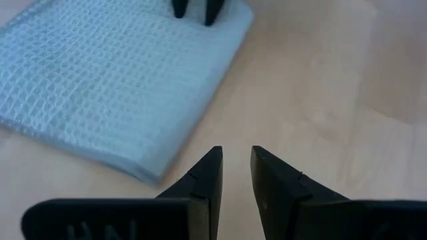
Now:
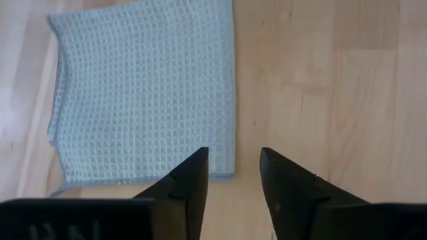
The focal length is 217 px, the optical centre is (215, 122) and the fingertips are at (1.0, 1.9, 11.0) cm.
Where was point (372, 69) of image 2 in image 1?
[390, 134]
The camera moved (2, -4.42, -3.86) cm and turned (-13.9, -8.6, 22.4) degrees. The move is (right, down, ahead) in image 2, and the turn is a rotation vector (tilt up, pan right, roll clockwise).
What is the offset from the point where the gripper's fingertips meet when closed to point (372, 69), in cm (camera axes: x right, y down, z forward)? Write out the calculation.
Same point in image 1: (390, 134)
Lens distortion: small
Corrected for the turn = (390, 134) rotated by (13.9, 8.6, -22.4) degrees = (442, -11)
Parallax in y = -11 - 69 = -80 px
Pixels from centre = -11 - 122 = -133 px
Depth = (focal length · move down - pixels from centre · move ahead) / parallax = (217 · (-4.42) - (-133) · (-3.86)) / (-80) = (-959.14 - 513.38) / (-80) = -1472.52 / (-80) = 18.4 cm
Right of the camera ≈ 13.5 cm
Down from the camera ≈ -4.6 cm
From the fingertips = (right, down, depth) - fingertips = (13.5, -4.6, 18.4) - (1.0, 1.9, 11.0) = (12.5, -6.5, 7.4) cm
Would closing now pinch that exact spot? no
